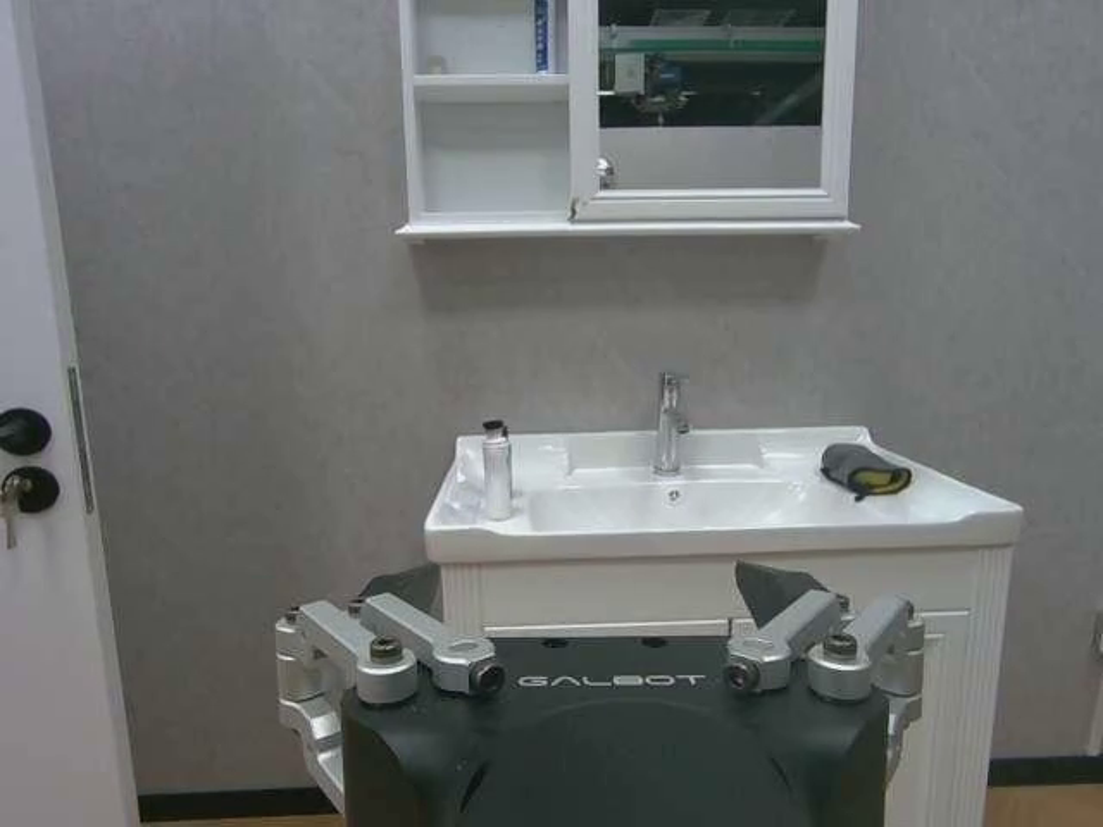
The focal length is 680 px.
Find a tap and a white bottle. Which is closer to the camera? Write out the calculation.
Tap: at (673, 417), depth ≈ 122.9 cm
White bottle: at (495, 443), depth ≈ 98.8 cm
Compare the depths: 98.8 < 122.9
Closer: white bottle
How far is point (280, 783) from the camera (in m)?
1.429
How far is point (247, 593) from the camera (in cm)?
135.2
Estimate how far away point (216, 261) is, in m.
1.229
